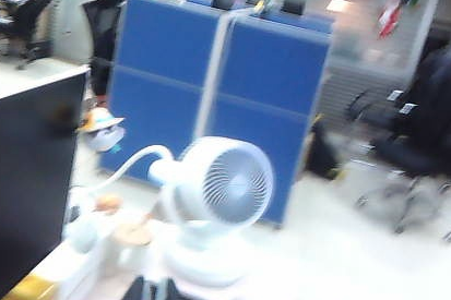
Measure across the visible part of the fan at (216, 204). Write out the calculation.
Physical size ≈ 33.4 cm
Edge pixels: (204, 138), (231, 283)
Size in pixels = sqrt((231 - 204)^2 + (283 - 138)^2) = 147 px
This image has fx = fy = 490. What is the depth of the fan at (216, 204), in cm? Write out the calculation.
Distance = focal length * physical size / size in pixels = 490 * 33.4 / 147 = 111.3 cm
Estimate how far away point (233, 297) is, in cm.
110.1
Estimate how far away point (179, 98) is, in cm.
285.8
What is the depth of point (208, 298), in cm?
108.0
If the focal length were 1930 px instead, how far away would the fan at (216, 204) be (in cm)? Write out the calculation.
Distance = focal length * physical size / size in pixels = 1930 * 33.4 / 147 = 438.5 cm
